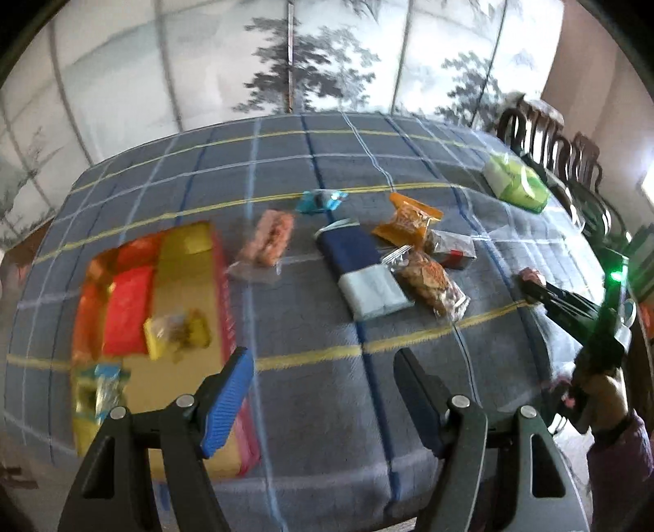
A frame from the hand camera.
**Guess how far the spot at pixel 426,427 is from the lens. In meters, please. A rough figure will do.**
approximately 0.07m

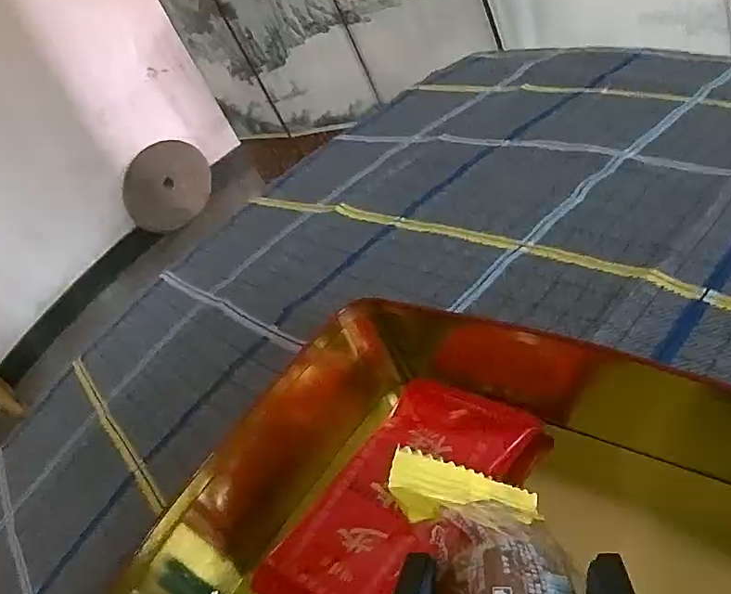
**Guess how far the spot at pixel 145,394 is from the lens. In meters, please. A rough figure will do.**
approximately 0.36m

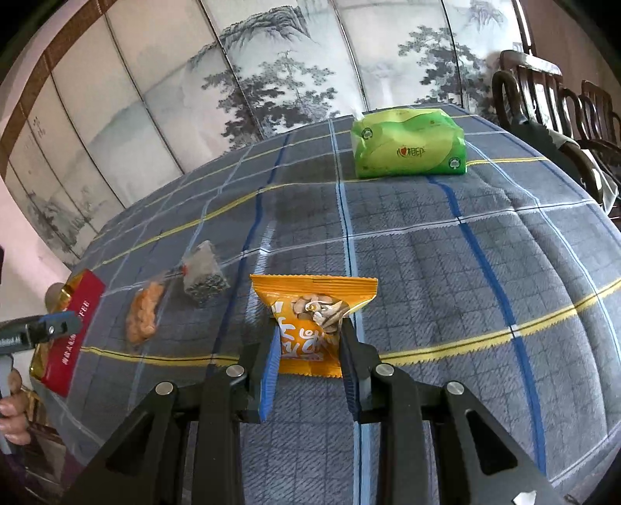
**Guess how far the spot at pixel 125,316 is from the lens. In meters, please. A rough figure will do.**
approximately 0.24m

